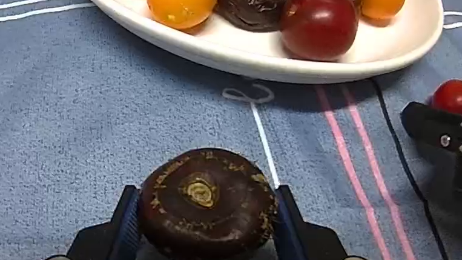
Should the photographer's focus distance for the dark brown round fruit at <209, 207> be set nearer or farther compared with that for the red cherry tomato at <458, 97>?
=> Nearer
In a left-right mirrored copy of the photo, which side of the dark brown round fruit at <209, 207> is the red cherry tomato at <458, 97> on, right or left?
=> Left
Suppose the dark brown round fruit at <209, 207> and the red cherry tomato at <458, 97> traded spots. Would the dark brown round fruit at <209, 207> then be farther from the camera than the red cherry tomato at <458, 97>?
=> Yes
If you extend the line from the dark brown round fruit at <209, 207> through the red cherry tomato at <458, 97> beyond the red cherry tomato at <458, 97>, does it keep heading right or left horizontally?
=> Right
Which of the red cherry tomato at <458, 97> or the dark brown round fruit at <209, 207> has the larger y coordinate if y increases upward in the image?
=> The red cherry tomato
